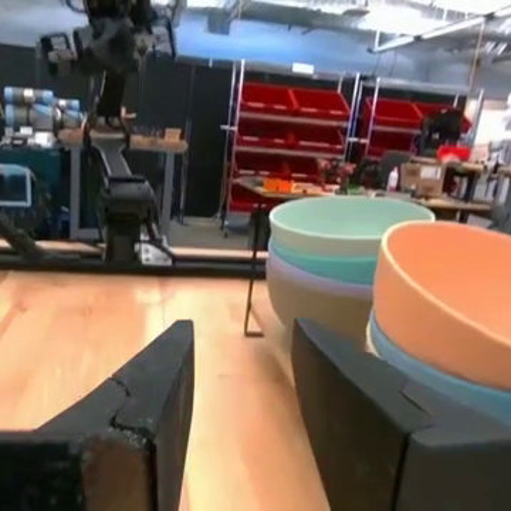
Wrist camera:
How far left or right should I steer the arm to line up with the teal bowl at (347,220)? Answer in a sentence. Answer: Measured sideways from the fingers, the position of the teal bowl at (347,220) is 5.9 in to the right.
The orange bowl at (493,305) sideways from the fingers: how far? Answer in a sentence. Answer: The off-center distance of the orange bowl at (493,305) from the gripper centerline is 6.8 in to the right.
How far does the arm still need to advance before the fingertips are even with the teal bowl at (347,220)? Answer in a sentence. Answer: The forward distance from the fingertips along the approach axis to the teal bowl at (347,220) is 15.0 in.
